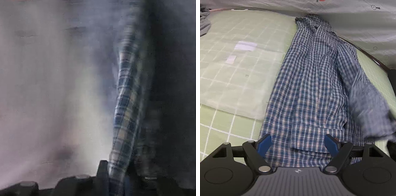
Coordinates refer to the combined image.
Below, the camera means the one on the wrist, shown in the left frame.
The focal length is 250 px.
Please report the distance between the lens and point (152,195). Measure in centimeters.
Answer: Roughly 8.4 centimeters.
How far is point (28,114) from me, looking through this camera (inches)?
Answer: Roughly 34.0 inches.
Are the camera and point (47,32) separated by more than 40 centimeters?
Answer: Yes.
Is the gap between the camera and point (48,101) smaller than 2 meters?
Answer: Yes.
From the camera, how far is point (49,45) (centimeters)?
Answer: Roughly 68.6 centimeters.
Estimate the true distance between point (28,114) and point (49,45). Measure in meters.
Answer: Roughly 0.289 meters.
